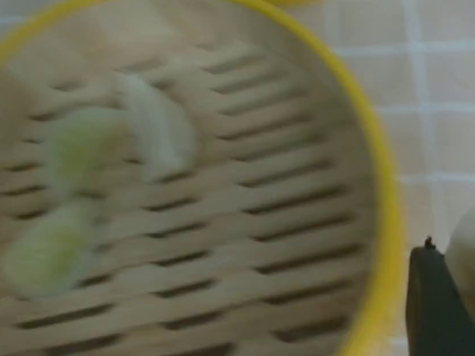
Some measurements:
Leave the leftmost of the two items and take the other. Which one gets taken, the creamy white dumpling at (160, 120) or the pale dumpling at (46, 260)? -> the creamy white dumpling
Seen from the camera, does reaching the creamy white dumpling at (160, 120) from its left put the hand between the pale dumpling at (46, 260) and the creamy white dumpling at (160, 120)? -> yes
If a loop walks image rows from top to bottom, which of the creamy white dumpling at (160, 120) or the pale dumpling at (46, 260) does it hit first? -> the creamy white dumpling
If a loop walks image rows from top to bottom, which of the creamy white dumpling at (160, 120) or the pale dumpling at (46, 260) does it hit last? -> the pale dumpling
